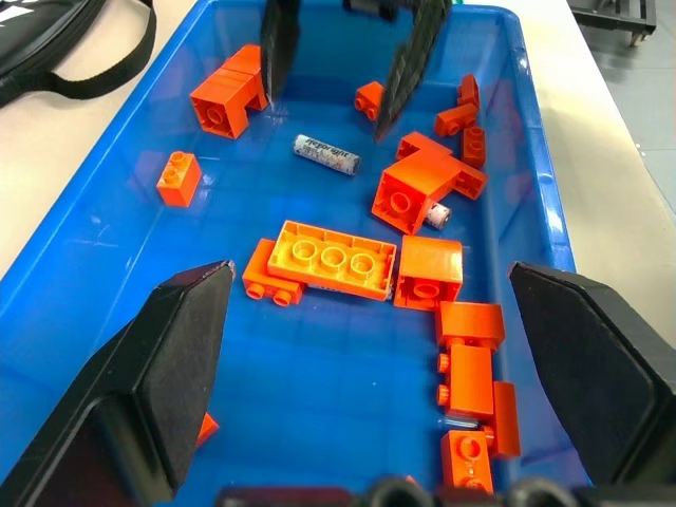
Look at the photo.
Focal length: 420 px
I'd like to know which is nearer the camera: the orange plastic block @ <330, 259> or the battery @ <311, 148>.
the orange plastic block
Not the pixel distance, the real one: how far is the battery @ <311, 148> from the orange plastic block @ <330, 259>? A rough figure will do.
0.09 metres
